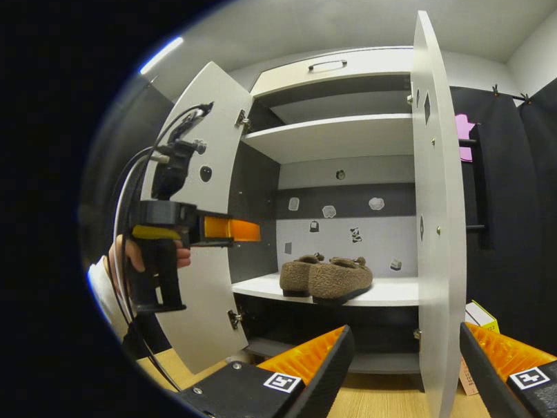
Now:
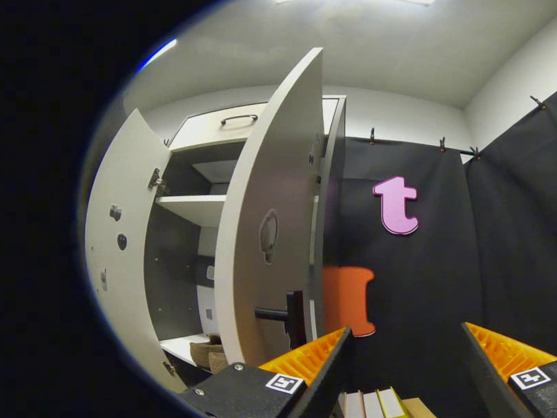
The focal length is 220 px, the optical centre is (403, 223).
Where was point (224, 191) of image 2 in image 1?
[315, 126]
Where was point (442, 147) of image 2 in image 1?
[495, 92]
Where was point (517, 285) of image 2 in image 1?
out of view
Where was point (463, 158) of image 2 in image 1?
[516, 102]
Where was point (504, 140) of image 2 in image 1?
[551, 89]
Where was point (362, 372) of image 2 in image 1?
hidden
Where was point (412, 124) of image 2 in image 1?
[459, 74]
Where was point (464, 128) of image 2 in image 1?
[509, 78]
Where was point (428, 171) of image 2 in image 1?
[486, 112]
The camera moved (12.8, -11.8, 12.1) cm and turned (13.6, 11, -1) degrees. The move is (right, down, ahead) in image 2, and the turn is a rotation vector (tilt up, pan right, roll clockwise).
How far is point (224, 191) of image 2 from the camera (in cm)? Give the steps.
Match in image 1: (315, 126)
Lens distortion: too large to triangulate
Depth ≈ 53.8 cm
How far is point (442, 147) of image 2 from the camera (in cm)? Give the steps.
Match in image 1: (495, 92)
Lens distortion: too large to triangulate
Depth ≈ 110.3 cm
